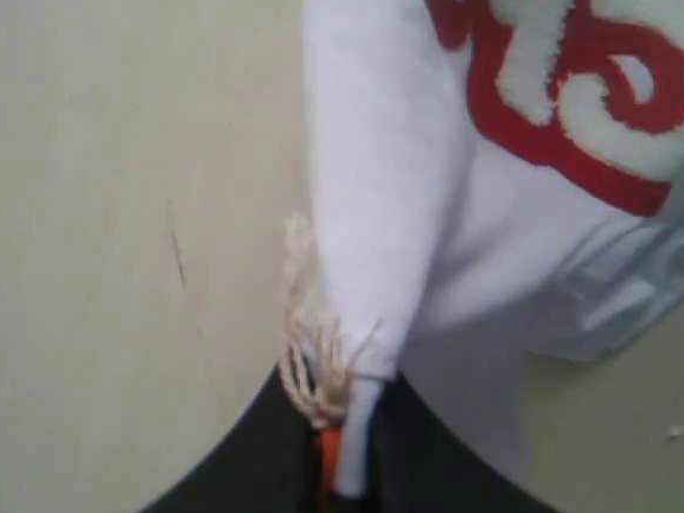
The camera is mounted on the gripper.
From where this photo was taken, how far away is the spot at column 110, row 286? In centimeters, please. 44.1 cm
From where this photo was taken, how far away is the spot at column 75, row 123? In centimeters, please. 43.3 cm
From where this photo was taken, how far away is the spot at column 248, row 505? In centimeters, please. 6.5 cm
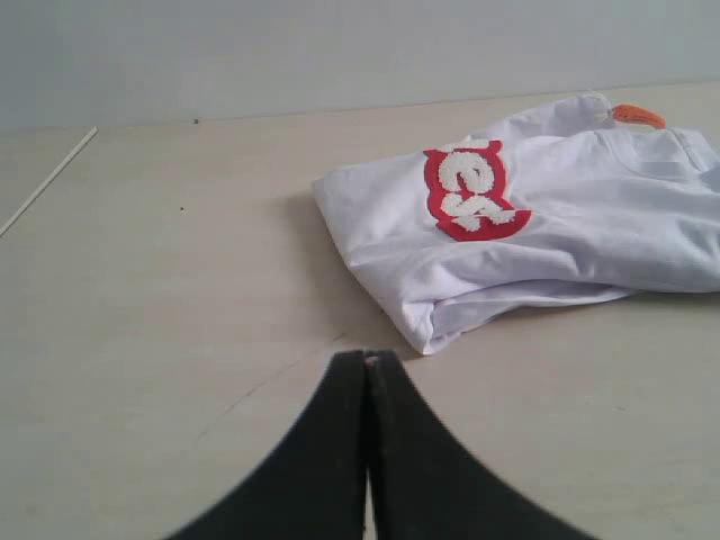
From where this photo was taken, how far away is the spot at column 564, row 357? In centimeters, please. 33.5 cm
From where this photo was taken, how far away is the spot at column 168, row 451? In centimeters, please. 30.6 cm
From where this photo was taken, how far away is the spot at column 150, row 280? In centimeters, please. 43.3 cm
